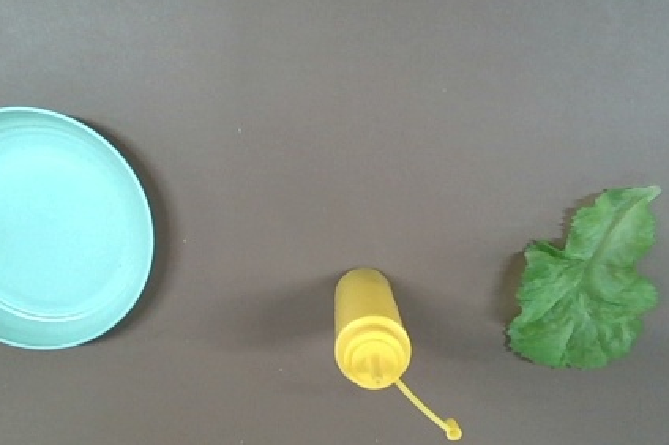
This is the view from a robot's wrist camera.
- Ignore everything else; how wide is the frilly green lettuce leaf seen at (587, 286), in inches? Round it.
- 4 inches
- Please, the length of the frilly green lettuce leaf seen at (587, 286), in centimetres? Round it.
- 14 centimetres
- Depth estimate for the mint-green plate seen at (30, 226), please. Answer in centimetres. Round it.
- 51 centimetres
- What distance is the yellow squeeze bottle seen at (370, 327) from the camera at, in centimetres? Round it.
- 38 centimetres
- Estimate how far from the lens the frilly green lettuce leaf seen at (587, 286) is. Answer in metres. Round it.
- 0.50 metres
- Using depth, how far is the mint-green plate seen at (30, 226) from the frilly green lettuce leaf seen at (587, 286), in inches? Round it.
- 18 inches
